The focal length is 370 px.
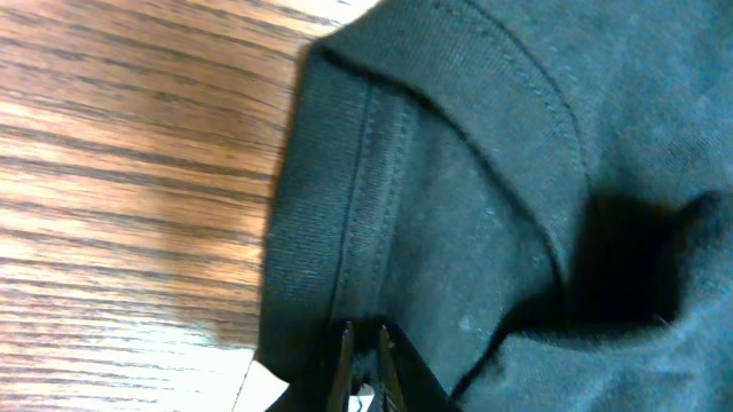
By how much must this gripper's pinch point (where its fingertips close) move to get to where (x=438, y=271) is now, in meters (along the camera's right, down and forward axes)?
(0.019, -0.017, 0.000)

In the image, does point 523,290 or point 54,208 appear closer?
point 54,208

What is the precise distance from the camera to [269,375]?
9.8 cm

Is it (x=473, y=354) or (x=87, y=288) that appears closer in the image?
(x=87, y=288)

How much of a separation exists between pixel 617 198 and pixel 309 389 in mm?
92

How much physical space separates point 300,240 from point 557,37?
0.247ft

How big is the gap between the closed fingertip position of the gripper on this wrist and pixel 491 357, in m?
0.039

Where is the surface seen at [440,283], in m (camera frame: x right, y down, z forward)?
(0.019, 0.020, 0.097)

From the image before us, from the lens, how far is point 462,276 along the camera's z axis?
0.098 metres

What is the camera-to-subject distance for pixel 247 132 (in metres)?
0.081

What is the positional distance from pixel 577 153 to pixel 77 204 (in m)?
0.117

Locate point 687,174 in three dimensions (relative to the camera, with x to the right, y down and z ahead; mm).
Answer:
(86, -9, 100)

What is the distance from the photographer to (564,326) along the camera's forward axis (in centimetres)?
10.7

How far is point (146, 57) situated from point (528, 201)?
9.2cm

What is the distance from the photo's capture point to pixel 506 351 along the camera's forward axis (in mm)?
106

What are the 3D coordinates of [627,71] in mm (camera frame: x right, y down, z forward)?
(63, -33, 90)

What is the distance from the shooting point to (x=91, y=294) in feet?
0.278

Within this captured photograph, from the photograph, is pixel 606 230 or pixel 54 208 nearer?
pixel 54 208

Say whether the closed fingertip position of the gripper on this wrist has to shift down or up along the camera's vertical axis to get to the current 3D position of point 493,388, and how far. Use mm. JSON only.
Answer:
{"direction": "down", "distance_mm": 19}

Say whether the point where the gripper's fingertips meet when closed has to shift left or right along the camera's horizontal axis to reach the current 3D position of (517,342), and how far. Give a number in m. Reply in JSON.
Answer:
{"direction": "right", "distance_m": 0.043}

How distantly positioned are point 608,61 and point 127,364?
0.139 metres

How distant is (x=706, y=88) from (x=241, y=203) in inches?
4.71

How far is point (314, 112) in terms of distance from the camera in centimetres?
8.1

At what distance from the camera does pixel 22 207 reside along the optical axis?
0.077 m

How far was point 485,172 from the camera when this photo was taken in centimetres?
9.1
